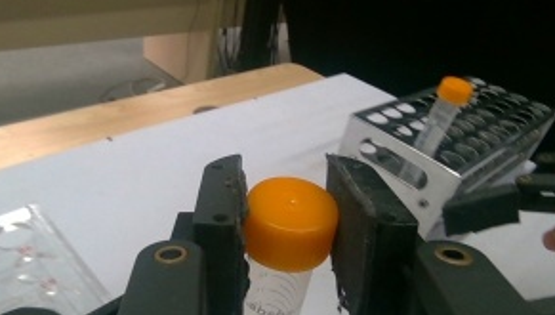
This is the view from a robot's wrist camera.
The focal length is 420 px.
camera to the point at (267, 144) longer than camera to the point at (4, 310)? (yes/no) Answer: Yes.
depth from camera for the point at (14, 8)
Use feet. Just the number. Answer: 4.1
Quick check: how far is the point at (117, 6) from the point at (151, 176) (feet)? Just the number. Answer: 4.5
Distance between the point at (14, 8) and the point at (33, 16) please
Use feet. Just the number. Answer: 0.2
